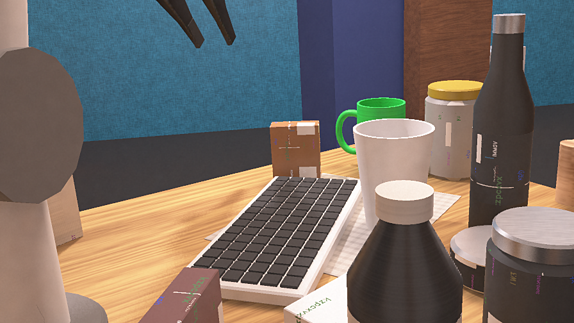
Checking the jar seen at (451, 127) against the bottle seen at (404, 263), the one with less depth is the bottle.
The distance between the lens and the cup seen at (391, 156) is 0.58 m.
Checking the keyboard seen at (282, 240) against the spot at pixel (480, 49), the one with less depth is the keyboard seen at (282, 240).
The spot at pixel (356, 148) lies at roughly 0.62 m from the camera.
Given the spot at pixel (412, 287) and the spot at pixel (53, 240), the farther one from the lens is the spot at pixel (53, 240).
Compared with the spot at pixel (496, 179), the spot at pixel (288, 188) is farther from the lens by 0.15 m.
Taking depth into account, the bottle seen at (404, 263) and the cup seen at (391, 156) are 0.31 m apart.
